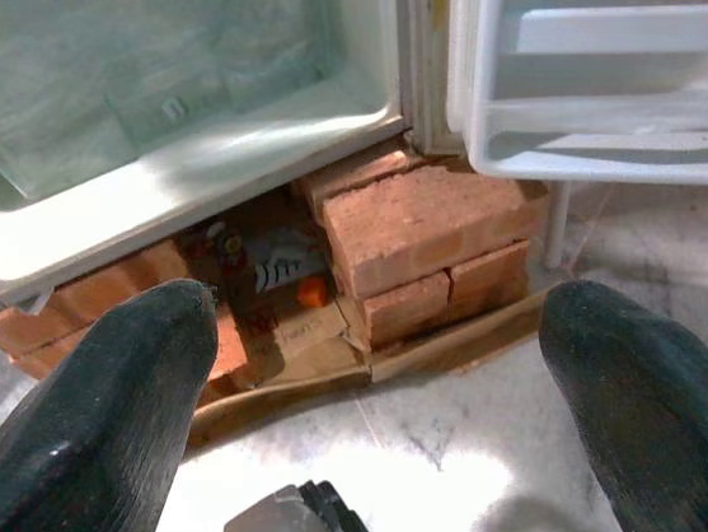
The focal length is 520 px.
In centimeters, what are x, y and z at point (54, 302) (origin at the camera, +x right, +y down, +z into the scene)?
(-29.4, 3.6, 50.3)

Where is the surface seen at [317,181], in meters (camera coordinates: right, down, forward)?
(-0.038, -0.087, 0.542)

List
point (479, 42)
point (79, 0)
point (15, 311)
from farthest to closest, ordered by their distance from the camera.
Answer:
point (15, 311)
point (79, 0)
point (479, 42)

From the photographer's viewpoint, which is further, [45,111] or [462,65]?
[45,111]

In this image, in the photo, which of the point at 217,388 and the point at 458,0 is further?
the point at 217,388

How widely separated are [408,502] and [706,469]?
533 mm

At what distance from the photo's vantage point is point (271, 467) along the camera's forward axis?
0.573 meters

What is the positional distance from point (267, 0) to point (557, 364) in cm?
47.7

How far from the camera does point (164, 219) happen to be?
48.0 centimetres

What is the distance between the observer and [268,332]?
2.178 feet

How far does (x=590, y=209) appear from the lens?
0.731 meters

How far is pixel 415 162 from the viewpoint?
543 millimetres

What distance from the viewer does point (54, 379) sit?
0.063 meters

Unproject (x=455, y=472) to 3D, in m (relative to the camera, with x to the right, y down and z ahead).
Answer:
(0.110, 0.223, 0.553)

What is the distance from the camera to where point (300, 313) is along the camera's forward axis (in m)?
0.675

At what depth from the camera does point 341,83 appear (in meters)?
0.551

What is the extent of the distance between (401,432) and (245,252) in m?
0.327

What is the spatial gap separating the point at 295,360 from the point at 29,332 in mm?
287

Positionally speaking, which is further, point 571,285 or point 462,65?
point 462,65

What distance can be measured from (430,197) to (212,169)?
8.42 inches

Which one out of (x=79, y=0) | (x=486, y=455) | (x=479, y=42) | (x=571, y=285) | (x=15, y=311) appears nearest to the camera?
(x=571, y=285)

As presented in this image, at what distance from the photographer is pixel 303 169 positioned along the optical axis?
518mm

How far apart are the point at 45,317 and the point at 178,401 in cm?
51.4
